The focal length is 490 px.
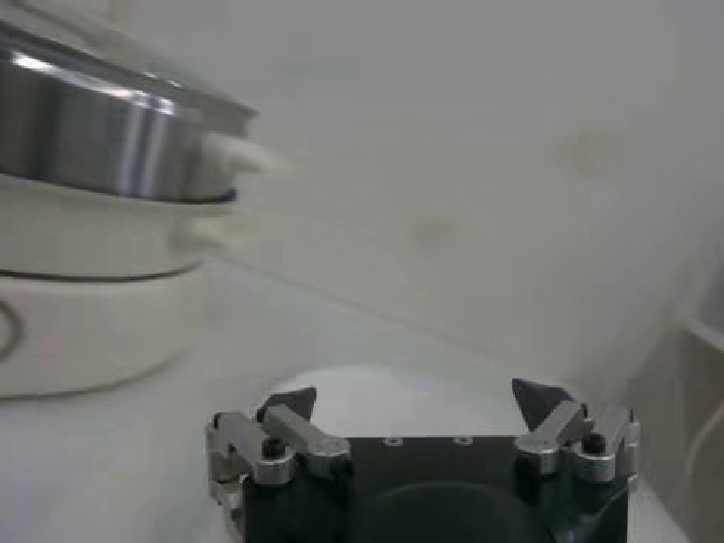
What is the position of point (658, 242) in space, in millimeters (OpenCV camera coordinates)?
(438, -43, 687)

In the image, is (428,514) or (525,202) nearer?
(428,514)

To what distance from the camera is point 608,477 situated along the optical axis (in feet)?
0.47

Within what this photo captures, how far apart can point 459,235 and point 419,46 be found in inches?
10.41

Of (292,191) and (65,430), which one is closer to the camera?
(65,430)

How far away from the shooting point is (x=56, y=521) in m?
0.26

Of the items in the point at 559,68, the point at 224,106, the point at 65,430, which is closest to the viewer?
the point at 65,430

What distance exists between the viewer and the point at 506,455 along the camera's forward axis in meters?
0.15

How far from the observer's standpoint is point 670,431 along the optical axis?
0.74 metres

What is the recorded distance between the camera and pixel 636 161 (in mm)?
668

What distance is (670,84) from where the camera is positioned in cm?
64.5

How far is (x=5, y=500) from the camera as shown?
0.858ft

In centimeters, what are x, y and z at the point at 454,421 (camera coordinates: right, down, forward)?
(9.1, 14.6, 46.7)

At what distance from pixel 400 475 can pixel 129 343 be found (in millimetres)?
277

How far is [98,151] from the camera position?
0.29 m

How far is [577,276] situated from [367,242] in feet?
1.04

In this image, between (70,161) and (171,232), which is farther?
(171,232)

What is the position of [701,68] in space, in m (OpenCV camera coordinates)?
(0.468, -0.280, 0.639)

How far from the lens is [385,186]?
69.7 centimetres

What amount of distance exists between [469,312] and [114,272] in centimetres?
51.4

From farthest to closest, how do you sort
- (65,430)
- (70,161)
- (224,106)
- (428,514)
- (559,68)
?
(559,68)
(224,106)
(65,430)
(70,161)
(428,514)

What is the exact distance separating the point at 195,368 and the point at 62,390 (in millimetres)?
109

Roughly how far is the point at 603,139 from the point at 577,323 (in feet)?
0.89
